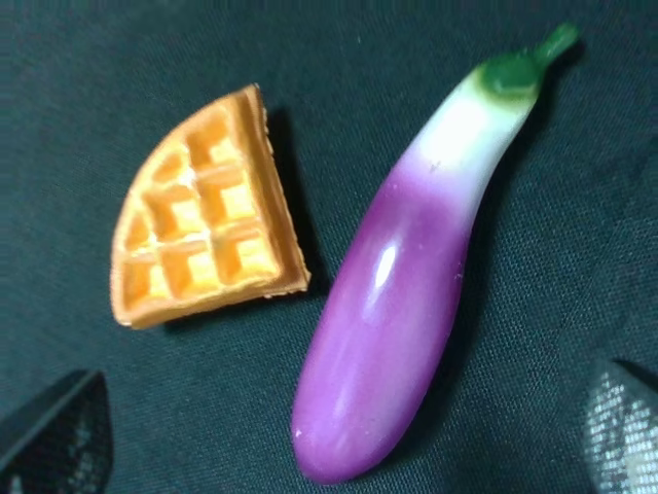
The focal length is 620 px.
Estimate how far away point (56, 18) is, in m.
0.301
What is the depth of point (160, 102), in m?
0.292
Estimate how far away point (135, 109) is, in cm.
29.4
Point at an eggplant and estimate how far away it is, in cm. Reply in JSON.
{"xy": [391, 310], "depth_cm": 23.0}
